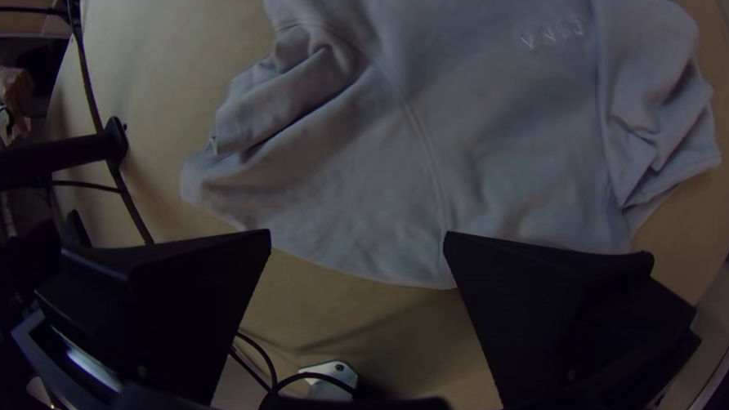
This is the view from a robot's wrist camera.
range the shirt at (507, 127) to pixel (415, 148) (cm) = 5.7
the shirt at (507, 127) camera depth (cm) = 14.4
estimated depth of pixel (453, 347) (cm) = 19.7
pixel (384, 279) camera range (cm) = 18.6
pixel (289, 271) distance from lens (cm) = 19.8
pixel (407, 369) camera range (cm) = 21.2
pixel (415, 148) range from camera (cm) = 15.7
